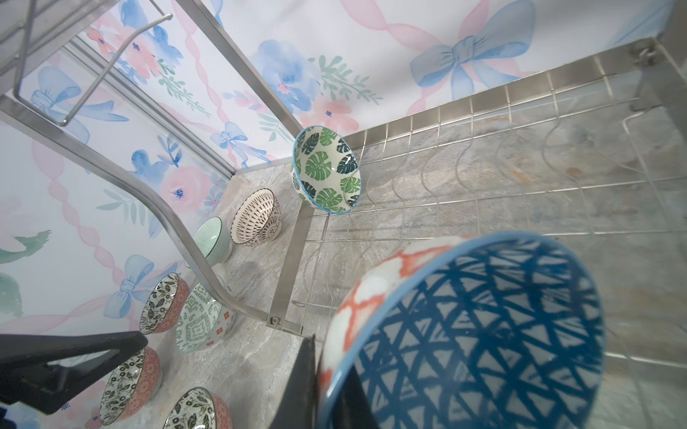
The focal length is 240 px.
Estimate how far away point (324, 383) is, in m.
0.063
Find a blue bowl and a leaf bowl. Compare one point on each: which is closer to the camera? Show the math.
Blue bowl: at (478, 346), depth ≈ 11.6 cm
Leaf bowl: at (325, 172), depth ≈ 37.5 cm
Compare the depths: 11.6 < 37.5
Closer to the camera: blue bowl
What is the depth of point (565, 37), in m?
0.281
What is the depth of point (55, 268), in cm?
50.1
